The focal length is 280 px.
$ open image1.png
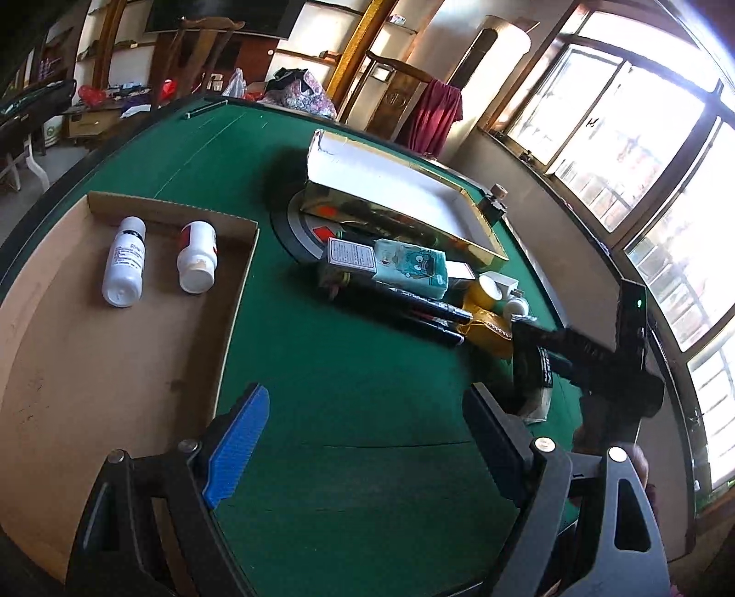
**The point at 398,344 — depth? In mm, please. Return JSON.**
{"value_mm": 259}

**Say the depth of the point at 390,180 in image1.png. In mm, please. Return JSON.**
{"value_mm": 475}

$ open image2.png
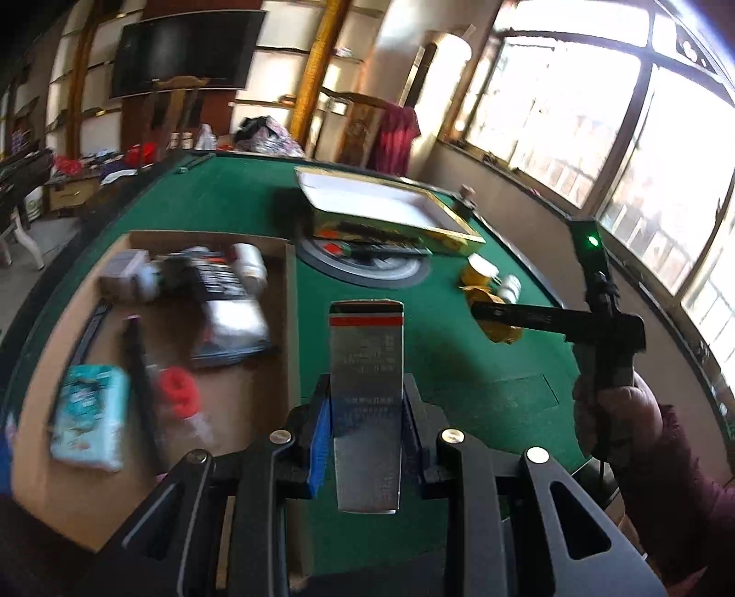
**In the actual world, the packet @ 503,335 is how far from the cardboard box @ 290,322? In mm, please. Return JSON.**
{"value_mm": 208}

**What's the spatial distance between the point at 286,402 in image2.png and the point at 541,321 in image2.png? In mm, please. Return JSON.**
{"value_mm": 203}

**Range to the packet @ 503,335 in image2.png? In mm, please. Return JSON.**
{"value_mm": 266}

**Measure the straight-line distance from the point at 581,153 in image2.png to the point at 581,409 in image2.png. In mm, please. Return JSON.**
{"value_mm": 1625}

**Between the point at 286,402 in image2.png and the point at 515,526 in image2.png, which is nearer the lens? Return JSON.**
{"value": "point at 515,526 in image2.png"}

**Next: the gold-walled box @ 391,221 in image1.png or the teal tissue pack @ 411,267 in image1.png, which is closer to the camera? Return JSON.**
{"value": "teal tissue pack"}

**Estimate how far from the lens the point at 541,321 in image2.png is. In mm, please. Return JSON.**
{"value_mm": 196}

